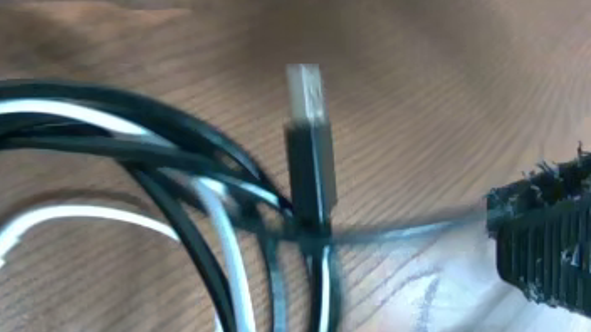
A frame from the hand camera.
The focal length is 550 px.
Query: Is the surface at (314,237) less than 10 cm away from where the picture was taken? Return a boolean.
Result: False
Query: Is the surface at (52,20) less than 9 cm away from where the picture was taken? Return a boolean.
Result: False
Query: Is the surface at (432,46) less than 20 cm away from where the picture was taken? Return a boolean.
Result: False
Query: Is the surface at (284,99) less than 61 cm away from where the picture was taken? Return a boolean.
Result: True
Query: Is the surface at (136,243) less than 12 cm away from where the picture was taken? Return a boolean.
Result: False
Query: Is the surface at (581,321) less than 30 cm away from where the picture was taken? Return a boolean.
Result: False
